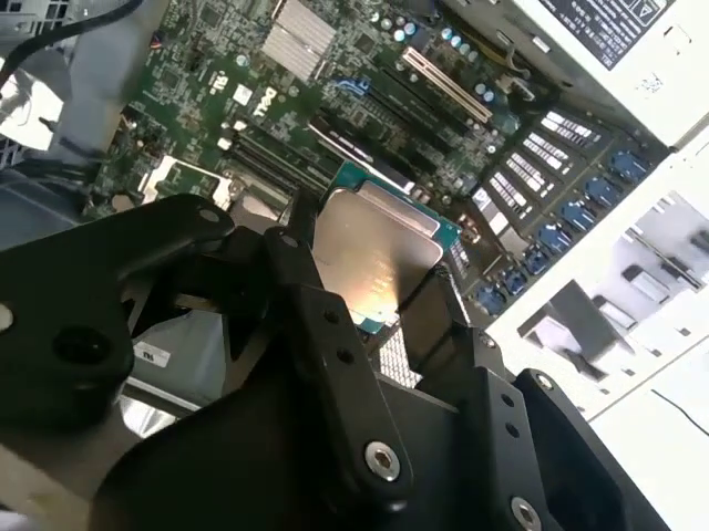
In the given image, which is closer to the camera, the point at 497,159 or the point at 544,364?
the point at 497,159

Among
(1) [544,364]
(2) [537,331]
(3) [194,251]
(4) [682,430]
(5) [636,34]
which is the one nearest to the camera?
(3) [194,251]

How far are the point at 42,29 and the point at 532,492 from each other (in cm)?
40.6

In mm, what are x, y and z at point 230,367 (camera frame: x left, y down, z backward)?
(28, 23, -99)

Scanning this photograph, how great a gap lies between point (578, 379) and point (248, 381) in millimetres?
574

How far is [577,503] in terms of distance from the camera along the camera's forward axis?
8.9cm

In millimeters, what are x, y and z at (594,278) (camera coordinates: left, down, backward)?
(-259, 14, -469)

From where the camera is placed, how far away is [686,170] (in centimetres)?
23.6

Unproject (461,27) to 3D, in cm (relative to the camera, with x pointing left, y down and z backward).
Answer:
(-8.1, -17.9, -32.6)

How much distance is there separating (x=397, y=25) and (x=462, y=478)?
0.34m

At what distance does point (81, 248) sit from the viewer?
77 millimetres

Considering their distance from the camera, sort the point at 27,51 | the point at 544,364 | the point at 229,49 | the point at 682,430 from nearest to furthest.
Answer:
the point at 27,51 → the point at 229,49 → the point at 544,364 → the point at 682,430

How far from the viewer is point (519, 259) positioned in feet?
1.00

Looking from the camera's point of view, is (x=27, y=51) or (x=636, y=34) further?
(x=27, y=51)

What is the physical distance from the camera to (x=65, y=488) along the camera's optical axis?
5.2 centimetres

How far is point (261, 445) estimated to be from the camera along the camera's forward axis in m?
0.07

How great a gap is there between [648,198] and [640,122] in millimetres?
44

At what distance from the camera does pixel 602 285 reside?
474mm

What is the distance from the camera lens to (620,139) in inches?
10.56

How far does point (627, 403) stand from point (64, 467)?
0.68m

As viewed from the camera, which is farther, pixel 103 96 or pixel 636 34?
pixel 103 96

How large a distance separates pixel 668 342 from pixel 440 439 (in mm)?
581

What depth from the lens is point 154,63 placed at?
1.133 ft
